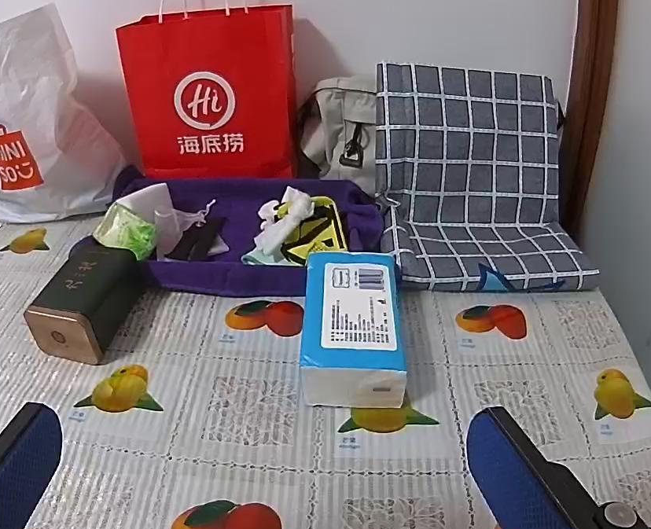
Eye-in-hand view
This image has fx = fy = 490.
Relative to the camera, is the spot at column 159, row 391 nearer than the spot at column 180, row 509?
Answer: no
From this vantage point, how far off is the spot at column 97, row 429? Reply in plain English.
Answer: Its depth is about 0.378 meters.
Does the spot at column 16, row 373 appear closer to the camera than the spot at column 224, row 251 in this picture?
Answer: yes
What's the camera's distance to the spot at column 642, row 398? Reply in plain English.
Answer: It's 0.413 meters away.
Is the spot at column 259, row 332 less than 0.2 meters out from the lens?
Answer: no
